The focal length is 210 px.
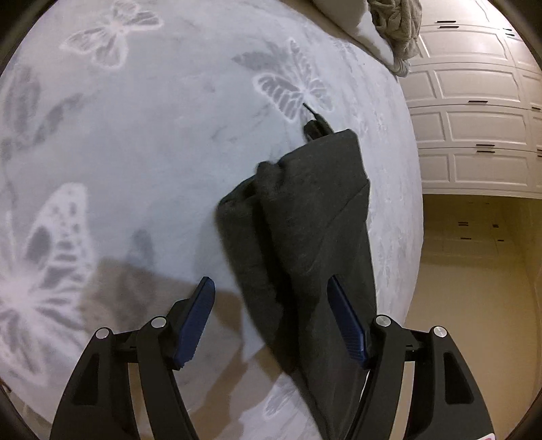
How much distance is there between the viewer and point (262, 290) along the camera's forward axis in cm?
14.4

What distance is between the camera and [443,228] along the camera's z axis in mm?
2955

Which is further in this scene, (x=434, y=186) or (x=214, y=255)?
(x=434, y=186)

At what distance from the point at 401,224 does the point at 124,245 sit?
0.667 metres

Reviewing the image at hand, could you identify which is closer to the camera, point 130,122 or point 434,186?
point 130,122

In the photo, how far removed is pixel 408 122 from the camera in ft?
3.000

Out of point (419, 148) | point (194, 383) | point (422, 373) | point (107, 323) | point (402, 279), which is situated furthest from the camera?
point (419, 148)

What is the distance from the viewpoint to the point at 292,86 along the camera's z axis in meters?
0.174

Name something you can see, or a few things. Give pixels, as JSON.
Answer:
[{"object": "knitted throw", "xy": [393, 30]}]

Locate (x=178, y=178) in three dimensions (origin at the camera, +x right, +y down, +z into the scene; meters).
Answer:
(-0.051, -0.027, 0.105)

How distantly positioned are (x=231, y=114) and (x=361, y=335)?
5.78 inches

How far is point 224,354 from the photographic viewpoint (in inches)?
5.07

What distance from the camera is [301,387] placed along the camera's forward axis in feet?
0.677

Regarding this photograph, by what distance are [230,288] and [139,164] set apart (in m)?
0.094

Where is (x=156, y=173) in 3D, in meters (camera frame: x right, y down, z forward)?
(-0.060, -0.028, 0.096)

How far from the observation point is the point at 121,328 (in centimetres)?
8.0

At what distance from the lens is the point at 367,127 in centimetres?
33.9

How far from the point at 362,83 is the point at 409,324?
2.456 m
